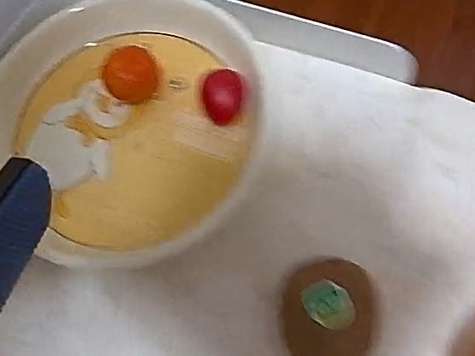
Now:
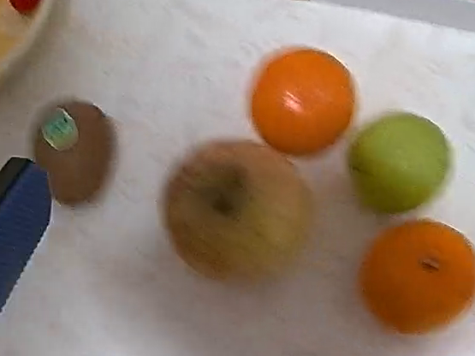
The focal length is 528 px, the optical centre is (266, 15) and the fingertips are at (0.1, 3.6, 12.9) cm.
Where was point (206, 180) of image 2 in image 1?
out of view
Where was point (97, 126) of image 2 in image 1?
[362, 290]
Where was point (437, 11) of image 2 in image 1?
out of view
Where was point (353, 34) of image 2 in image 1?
out of view
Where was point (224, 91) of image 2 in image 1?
out of view
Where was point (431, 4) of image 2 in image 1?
out of view
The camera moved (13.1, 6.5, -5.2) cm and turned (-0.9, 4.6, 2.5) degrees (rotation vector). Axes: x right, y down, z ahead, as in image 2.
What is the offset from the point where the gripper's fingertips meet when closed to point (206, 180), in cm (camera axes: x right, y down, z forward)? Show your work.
In image 1: out of view, so can't triangulate
Depth ~ 22.4 cm
Right of the camera ~ -2.6 cm
Down from the camera ~ 7.3 cm
Offset = (right, down, depth) - fingertips = (-2.6, 7.3, 22.4) - (0.1, 3.6, 12.9) = (-2.7, 3.7, 9.5) cm
Is that point where the fingertips would close? no
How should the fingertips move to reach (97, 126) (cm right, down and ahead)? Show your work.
In image 1: (362, 290)
Lens distortion: too large to triangulate
Depth ~ 27.6 cm
Right of the camera ~ -9.3 cm
Down from the camera ~ 6.1 cm
Offset = (right, down, depth) - fingertips = (-9.3, 6.1, 27.6) - (0.1, 3.6, 12.9) = (-9.4, 2.5, 14.7) cm
Is that point where the fingertips would close? no
